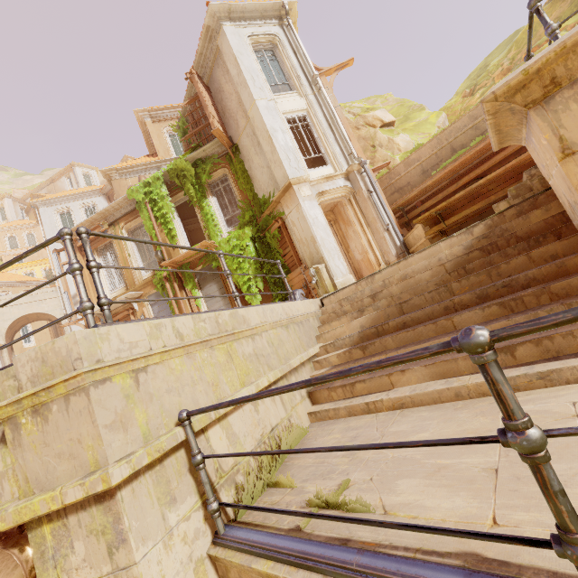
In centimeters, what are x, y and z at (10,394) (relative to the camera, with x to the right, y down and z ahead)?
(-228, 86, 237)

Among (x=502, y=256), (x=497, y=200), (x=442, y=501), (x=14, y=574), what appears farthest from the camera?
(x=497, y=200)

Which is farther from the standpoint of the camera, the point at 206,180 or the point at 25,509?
the point at 206,180

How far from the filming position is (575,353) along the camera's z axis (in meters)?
2.62

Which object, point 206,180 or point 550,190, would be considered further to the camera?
point 206,180

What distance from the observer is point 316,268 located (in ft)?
33.7

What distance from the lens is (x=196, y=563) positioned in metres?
2.11

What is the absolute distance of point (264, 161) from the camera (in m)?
12.2

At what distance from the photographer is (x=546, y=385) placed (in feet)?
8.41

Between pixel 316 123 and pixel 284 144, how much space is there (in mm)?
2173

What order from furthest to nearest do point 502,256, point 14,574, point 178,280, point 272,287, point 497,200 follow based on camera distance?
point 178,280 → point 272,287 → point 497,200 → point 502,256 → point 14,574

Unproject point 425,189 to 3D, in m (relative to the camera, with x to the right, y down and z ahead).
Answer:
(5.25, -3.83, 11.09)

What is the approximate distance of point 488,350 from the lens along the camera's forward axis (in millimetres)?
989

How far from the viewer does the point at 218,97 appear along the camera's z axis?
1391 centimetres

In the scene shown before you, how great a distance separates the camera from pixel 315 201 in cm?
1080

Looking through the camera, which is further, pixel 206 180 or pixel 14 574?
pixel 206 180

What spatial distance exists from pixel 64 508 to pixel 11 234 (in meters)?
60.4

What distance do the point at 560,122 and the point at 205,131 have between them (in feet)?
48.9

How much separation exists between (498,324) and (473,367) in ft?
1.78

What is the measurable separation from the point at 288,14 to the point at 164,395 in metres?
16.7

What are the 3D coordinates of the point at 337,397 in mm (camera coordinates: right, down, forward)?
(718, 1618, 4297)

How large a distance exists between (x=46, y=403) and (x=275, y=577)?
1.89 metres

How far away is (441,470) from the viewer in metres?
2.05
